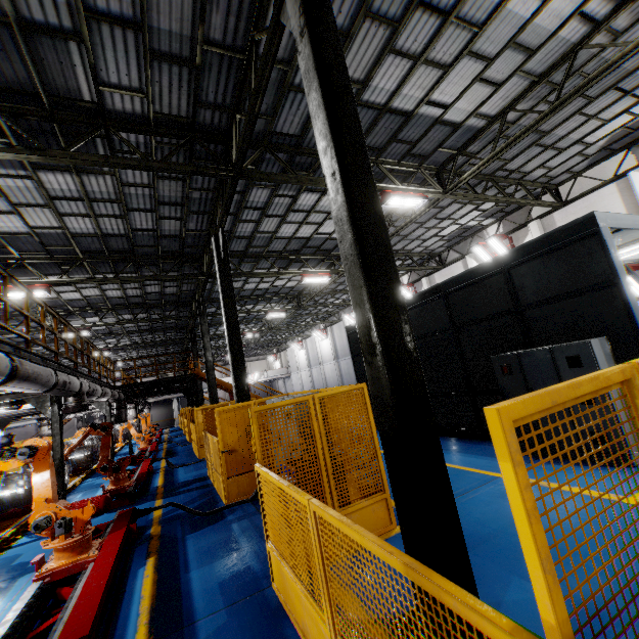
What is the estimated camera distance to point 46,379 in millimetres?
5967

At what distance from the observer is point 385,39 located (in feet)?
22.7

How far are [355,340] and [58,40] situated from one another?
12.1 metres

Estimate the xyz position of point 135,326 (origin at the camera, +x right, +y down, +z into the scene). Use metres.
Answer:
(-14.42, 0.54, 25.76)

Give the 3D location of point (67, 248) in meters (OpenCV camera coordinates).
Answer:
(-9.73, -2.74, 12.72)

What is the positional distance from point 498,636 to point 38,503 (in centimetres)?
700

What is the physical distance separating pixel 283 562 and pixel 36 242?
13940 millimetres

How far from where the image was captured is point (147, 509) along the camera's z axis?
6.86 m

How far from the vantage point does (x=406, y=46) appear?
7168 millimetres

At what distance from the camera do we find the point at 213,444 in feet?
30.1

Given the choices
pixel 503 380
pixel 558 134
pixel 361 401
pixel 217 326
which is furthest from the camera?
pixel 217 326

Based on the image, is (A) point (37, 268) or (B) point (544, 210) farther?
(B) point (544, 210)

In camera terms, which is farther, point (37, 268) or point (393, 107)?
point (37, 268)

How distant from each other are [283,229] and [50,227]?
27.3 ft

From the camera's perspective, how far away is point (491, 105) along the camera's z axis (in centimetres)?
945

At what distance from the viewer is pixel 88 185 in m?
9.54

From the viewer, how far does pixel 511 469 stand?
1.09m

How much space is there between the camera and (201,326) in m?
17.9

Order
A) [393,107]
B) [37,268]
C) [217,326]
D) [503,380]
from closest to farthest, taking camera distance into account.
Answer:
[503,380], [393,107], [37,268], [217,326]

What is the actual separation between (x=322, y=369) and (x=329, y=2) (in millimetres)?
37289

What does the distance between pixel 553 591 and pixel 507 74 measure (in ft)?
36.6

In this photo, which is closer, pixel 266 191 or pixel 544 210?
pixel 266 191

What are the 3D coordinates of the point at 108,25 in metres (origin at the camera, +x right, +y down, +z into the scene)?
(-3.71, -5.19, 5.74)
